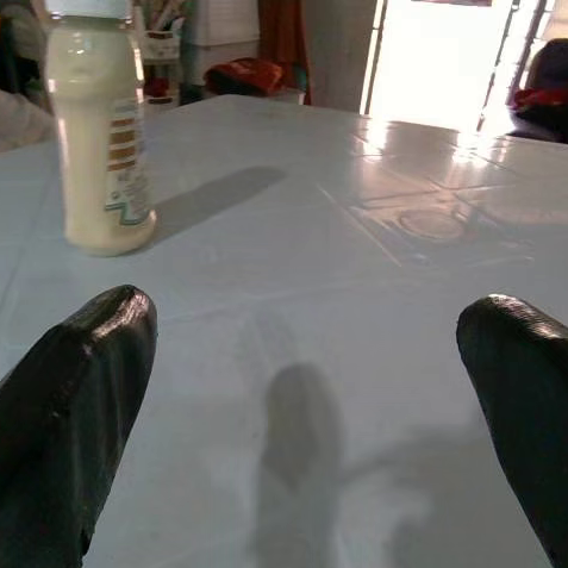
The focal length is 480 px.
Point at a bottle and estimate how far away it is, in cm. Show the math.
Position in the image: (103, 143)
Opposite edges: (58, 130), (141, 122)
Span in pixels = √((141 − 58)² + (130 − 122)²) = 83 px
Actual span ≈ 3.9 cm
Depth = focal length × actual span ÷ span in pixels = 480 × 3.9 ÷ 83 = 22.6 cm
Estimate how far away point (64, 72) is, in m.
0.218
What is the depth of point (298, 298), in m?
0.247
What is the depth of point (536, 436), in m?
0.074
